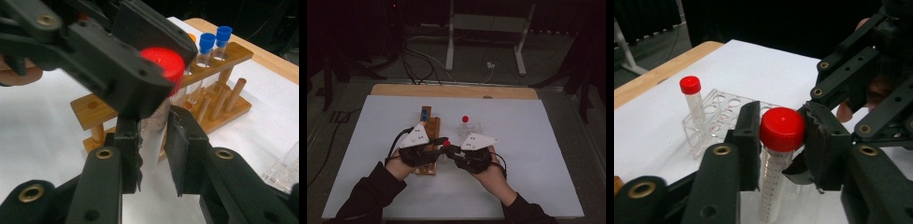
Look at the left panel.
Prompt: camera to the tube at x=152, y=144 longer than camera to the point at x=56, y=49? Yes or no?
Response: Yes.

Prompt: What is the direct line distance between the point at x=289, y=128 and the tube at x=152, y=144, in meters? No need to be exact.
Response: Roughly 0.27 meters.

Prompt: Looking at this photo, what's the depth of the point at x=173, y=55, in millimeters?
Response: Roughly 75 millimeters.

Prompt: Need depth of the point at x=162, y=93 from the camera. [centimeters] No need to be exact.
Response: Roughly 6 centimeters.

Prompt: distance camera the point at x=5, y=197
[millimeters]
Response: Roughly 207 millimeters.

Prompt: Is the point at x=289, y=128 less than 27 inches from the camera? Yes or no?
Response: Yes.

